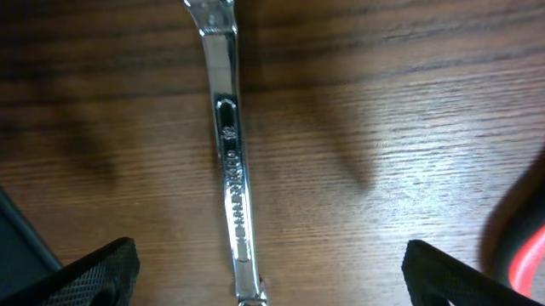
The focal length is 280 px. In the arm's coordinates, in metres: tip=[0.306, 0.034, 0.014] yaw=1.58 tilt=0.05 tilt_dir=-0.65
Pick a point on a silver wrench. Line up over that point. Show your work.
Silver wrench: at (232, 170)
Where the gripper would land: (271, 206)
Offset right in the picture ≈ -0.014 m
Offset up in the picture ≈ 0.022 m
Picture right, in the arm's axes = (cos(yaw), sin(yaw)) = (cos(1.58), sin(1.58)) = (-0.009, 1.000)
Picture up, in the arm's axes = (-sin(yaw), cos(yaw)) = (-1.000, -0.009)
Move = offset right · picture right + offset up · picture up = -0.014 · (-0.009, 1.000) + 0.022 · (-1.000, -0.009) = (-0.022, -0.014) m
Goal = tip + move = (0.306, 0.034) + (-0.022, -0.014) = (0.284, 0.020) m
Distance to move = √((-0.022)² + (-0.014)²) = 0.026 m
Lined up to begin with (within 0.02 m)? 0.026 ≥ 0.02, so no
